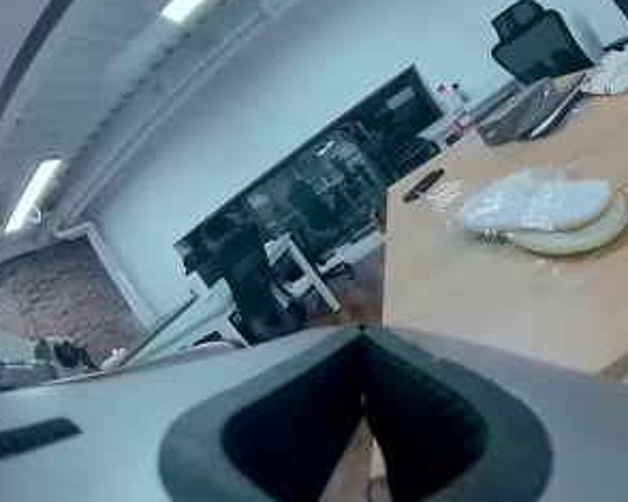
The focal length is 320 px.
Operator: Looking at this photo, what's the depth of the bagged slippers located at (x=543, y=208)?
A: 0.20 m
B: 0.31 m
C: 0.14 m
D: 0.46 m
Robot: B
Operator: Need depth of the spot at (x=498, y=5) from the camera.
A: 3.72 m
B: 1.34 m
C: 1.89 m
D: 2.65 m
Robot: C
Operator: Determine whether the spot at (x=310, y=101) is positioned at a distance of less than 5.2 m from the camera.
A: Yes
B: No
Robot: A
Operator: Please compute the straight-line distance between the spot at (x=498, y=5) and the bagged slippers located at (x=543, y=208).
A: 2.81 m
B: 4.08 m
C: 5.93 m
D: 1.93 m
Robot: A
